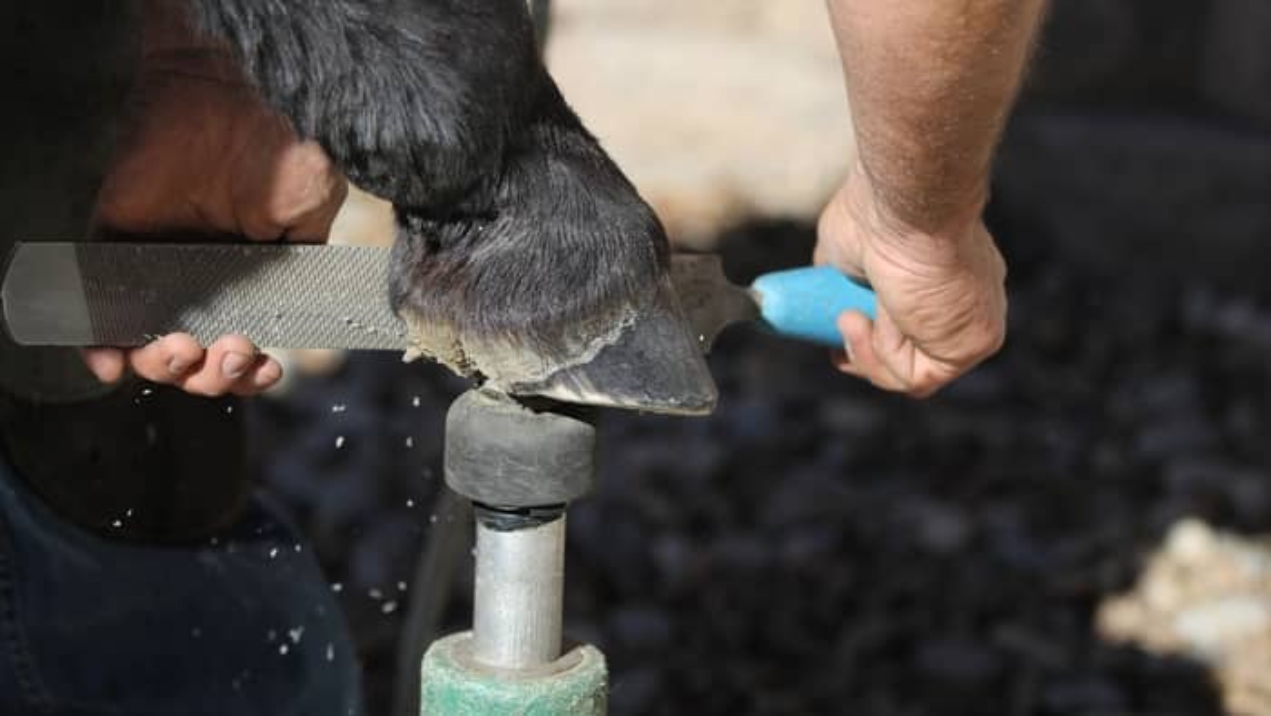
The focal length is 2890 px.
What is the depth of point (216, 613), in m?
1.83
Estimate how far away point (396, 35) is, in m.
1.38
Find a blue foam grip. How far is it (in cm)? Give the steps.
Location: (810, 302)
Edges: (759, 300), (876, 304)
Apparent size = √((876 - 759)² + (304 - 300)²) = 117 px
True size ≈ 6.5 cm
Distance from the camera = focal length × true size / apparent size = 2890 × 6.5 / 117 = 160.6 cm
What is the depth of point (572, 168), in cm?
144.6
